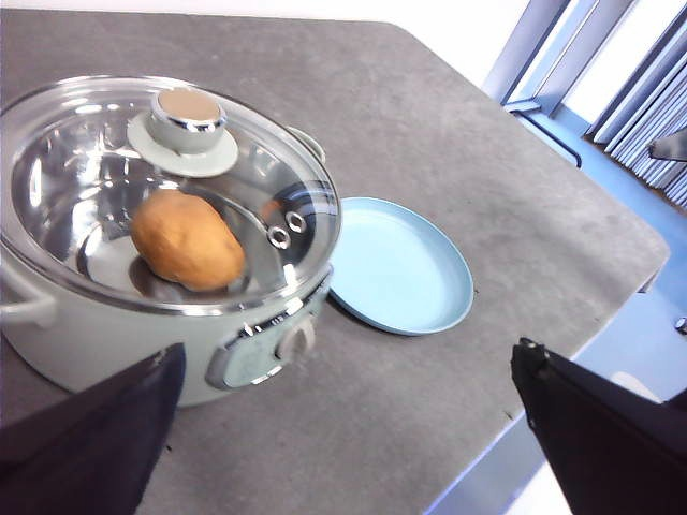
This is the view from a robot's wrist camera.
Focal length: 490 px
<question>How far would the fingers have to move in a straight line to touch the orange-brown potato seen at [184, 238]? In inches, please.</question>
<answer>10.2 in.</answer>
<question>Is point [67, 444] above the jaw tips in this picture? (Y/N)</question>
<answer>N.</answer>
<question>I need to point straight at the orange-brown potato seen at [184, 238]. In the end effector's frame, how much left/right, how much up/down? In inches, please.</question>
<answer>Left 4.8 in; down 1.6 in.</answer>
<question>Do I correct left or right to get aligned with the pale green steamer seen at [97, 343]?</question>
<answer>Left.</answer>
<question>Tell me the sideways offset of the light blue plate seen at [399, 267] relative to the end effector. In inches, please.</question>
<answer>Right 2.2 in.</answer>
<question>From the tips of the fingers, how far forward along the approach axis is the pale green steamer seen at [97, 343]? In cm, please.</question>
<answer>13.9 cm.</answer>
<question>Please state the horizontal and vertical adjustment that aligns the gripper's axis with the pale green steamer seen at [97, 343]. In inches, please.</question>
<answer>Left 5.9 in; down 3.0 in.</answer>
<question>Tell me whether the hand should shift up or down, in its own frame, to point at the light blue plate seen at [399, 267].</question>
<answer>Down.</answer>
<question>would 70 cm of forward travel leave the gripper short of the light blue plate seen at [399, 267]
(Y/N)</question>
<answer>N.</answer>
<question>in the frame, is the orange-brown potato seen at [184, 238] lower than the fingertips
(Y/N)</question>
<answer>N.</answer>
